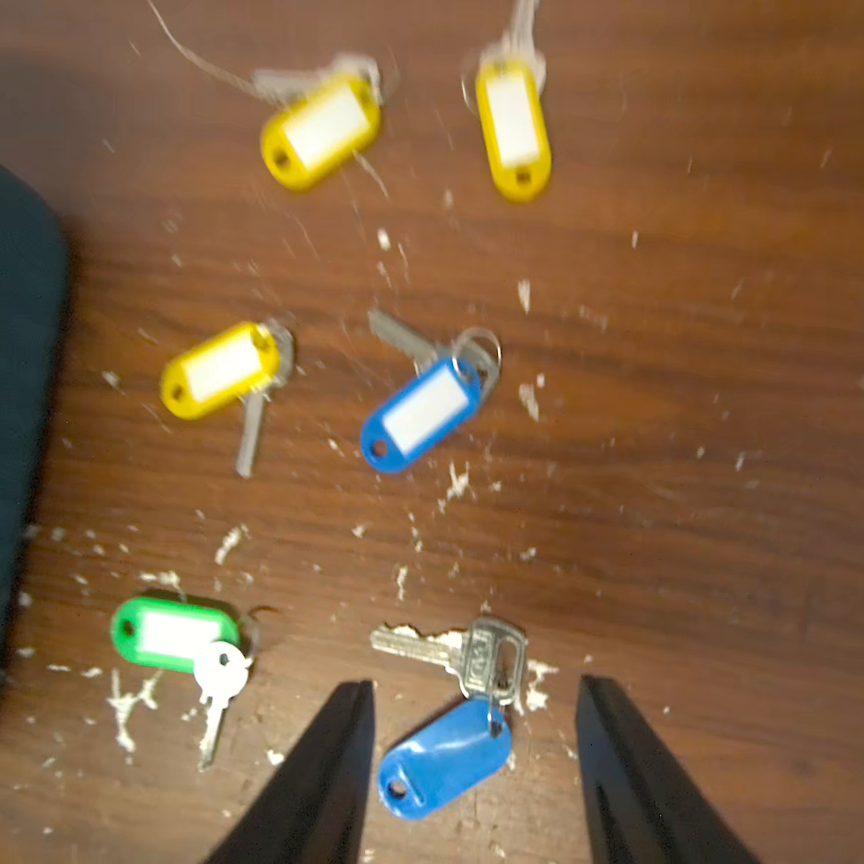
Do you know how wide the yellow-tagged key seen at (312, 136) is? Give it in m. Roughly 0.027 m.
what's the real distance the yellow-tagged key seen at (312, 136) to the green-tagged key seen at (163, 631)
Give it in m. Approximately 0.181 m.
How long is the blue-tagged key seen at (456, 751) from one end to the other? Give it in m. That's around 0.047 m.
Can u tell how long the yellow-tagged key seen at (312, 136) is
Give it in m. Somewhere around 0.050 m.
Range to the green-tagged key seen at (163, 631)? Give it in m. About 0.172 m from the camera.
